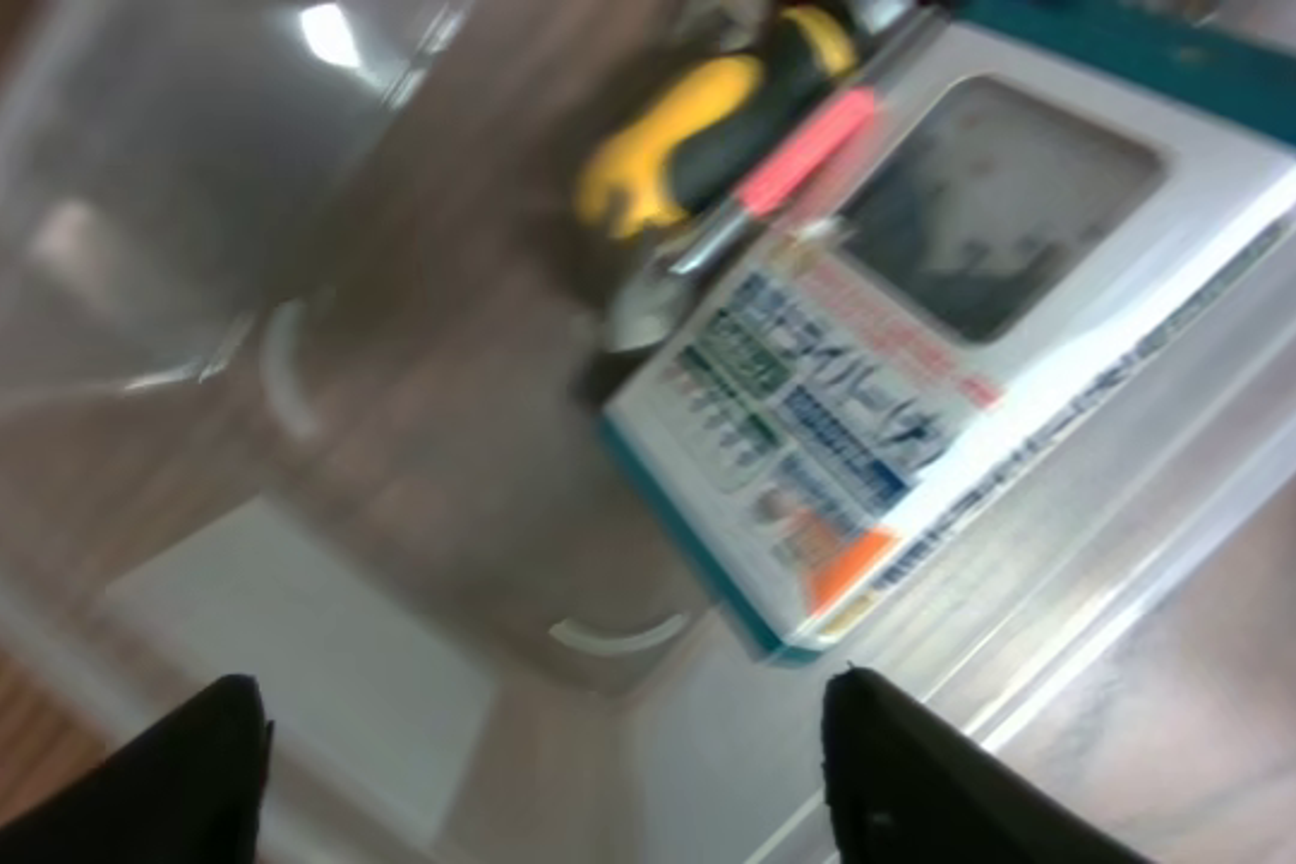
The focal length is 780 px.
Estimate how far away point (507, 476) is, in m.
0.23
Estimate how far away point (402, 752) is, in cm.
17.7
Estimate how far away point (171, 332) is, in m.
0.23
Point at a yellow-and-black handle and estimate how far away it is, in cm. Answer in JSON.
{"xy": [675, 159], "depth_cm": 17.1}
